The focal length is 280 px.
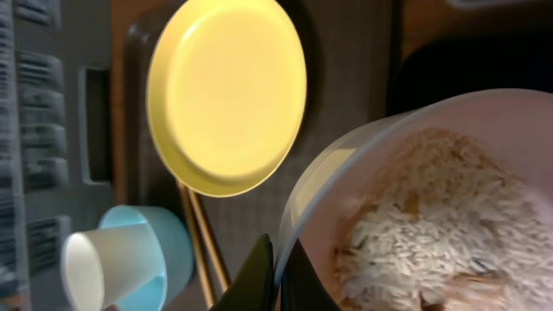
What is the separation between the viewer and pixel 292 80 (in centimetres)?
22.0

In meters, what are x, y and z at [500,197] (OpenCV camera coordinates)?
(0.101, 0.019, 0.123)

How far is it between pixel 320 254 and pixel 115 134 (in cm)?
34.6

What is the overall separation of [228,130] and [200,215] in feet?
0.314

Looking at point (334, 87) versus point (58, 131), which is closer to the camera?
point (334, 87)

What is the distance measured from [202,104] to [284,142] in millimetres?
101

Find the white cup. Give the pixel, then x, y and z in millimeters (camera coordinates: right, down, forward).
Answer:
(98, 264), at (-152, 96, 241)

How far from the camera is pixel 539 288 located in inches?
4.77

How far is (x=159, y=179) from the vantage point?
12.85 inches

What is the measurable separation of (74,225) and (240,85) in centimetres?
28.0

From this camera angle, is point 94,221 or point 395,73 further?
point 94,221

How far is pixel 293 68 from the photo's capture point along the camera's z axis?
0.718 ft

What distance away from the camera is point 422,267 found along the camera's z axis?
0.132 metres

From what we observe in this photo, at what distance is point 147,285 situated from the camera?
1.023 ft

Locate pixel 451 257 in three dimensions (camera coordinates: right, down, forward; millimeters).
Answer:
(83, 48, 130)

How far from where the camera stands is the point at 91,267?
0.252 meters

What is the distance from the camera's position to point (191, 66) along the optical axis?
0.278 meters

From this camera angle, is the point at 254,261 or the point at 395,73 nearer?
the point at 254,261
